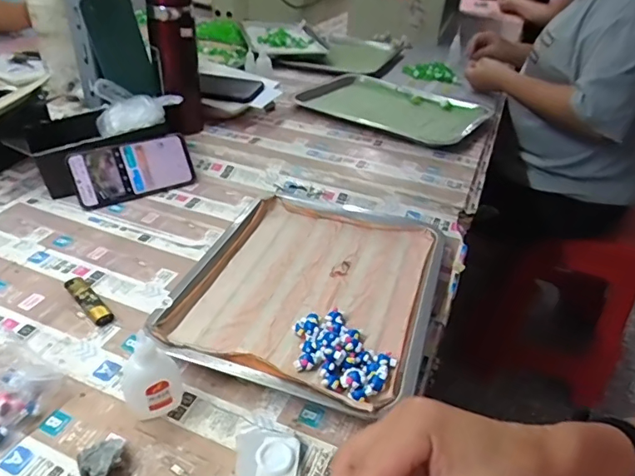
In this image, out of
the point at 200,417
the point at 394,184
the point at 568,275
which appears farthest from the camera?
the point at 568,275

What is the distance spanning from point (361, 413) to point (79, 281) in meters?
0.336

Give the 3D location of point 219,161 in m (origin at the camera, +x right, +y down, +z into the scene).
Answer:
(-0.153, -0.120, 0.752)

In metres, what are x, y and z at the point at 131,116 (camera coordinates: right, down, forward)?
(-0.259, -0.170, 0.672)

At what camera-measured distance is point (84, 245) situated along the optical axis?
0.592 metres

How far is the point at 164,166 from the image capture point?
2.292ft

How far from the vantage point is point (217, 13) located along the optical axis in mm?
1386

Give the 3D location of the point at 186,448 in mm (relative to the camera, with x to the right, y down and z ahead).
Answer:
(-105, 170, 388)

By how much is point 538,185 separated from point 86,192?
805 millimetres

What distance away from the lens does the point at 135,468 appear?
0.373 meters

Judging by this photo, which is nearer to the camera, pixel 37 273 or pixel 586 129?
pixel 37 273

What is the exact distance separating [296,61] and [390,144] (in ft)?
1.211

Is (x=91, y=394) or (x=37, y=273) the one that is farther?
(x=37, y=273)

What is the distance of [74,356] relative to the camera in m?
0.456

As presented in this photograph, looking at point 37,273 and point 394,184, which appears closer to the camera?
point 37,273

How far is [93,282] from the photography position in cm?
54.2

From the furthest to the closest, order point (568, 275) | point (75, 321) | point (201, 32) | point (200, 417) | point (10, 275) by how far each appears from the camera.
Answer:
1. point (201, 32)
2. point (568, 275)
3. point (10, 275)
4. point (75, 321)
5. point (200, 417)

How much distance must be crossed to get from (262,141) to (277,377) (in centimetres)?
45.9

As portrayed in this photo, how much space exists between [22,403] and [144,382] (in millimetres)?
103

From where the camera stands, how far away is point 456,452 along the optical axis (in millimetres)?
243

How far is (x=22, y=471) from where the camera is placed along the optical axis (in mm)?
365

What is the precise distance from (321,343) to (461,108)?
1.986 ft

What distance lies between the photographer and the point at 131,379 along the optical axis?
1.259 ft
